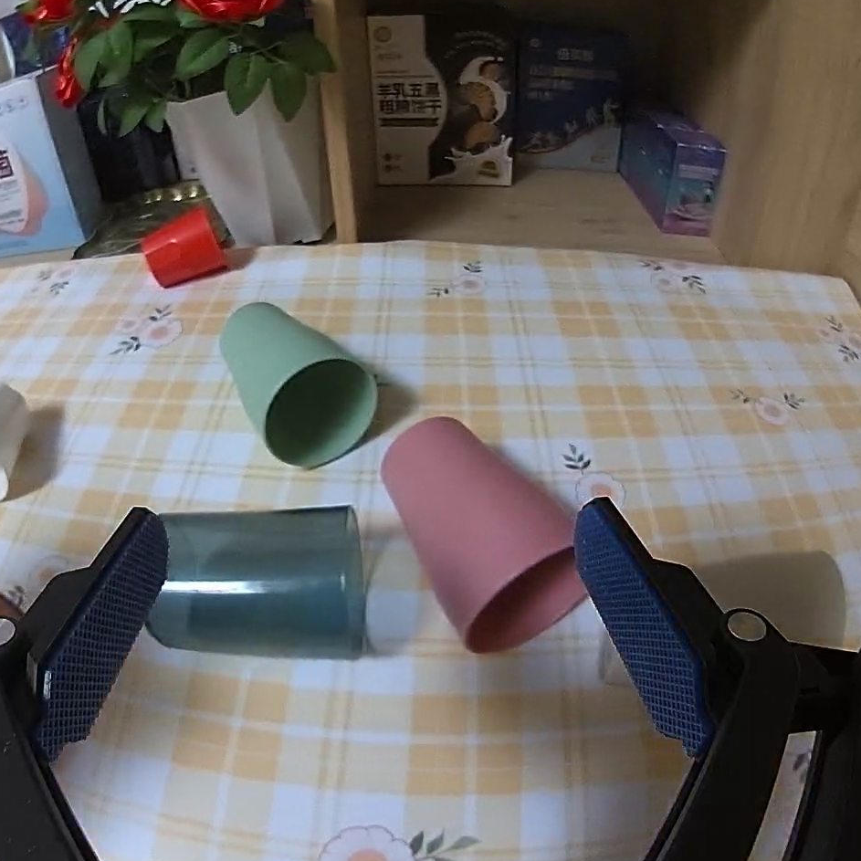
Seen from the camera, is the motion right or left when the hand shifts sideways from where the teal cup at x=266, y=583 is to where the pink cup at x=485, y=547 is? right
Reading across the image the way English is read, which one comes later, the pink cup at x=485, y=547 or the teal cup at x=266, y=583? the pink cup
